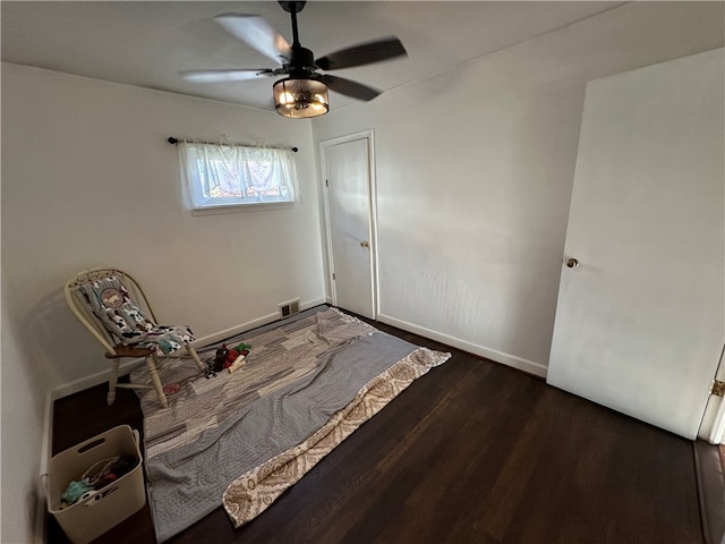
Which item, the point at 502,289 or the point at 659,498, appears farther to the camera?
the point at 502,289

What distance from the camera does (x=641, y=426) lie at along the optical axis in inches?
67.9

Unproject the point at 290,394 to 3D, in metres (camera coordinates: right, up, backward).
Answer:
(-0.51, -0.88, -2.11)

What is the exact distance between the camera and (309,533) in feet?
4.16

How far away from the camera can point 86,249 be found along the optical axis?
2229mm

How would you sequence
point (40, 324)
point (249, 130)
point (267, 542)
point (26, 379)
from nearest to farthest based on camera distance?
1. point (267, 542)
2. point (26, 379)
3. point (40, 324)
4. point (249, 130)

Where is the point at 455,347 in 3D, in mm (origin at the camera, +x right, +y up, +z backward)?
(840, -677, -2650)

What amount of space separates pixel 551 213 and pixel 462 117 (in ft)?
3.14

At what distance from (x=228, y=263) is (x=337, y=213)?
1.29m

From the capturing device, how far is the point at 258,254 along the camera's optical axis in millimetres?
3180

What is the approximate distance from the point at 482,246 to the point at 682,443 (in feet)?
5.12

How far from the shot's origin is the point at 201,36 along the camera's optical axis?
1664 millimetres

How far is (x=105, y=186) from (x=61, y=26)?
3.41 ft

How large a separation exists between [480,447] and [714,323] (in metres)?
1.30

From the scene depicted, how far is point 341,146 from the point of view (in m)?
3.10

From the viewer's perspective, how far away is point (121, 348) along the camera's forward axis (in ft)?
6.60

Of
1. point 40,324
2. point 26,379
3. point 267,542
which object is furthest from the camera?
point 40,324

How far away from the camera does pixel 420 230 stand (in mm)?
2672

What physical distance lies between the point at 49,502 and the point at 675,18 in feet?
11.9

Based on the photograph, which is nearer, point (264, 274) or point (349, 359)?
point (349, 359)

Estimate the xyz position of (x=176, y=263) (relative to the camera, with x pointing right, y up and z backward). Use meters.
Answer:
(-1.68, 0.08, -2.65)

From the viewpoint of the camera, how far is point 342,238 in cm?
343

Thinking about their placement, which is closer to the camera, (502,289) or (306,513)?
(306,513)
